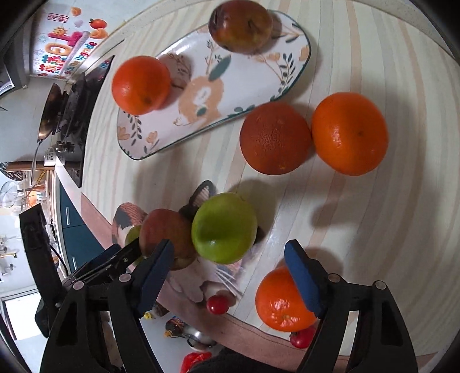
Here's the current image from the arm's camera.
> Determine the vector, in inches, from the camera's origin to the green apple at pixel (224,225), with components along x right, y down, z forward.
-0.1, 0.9, 5.2
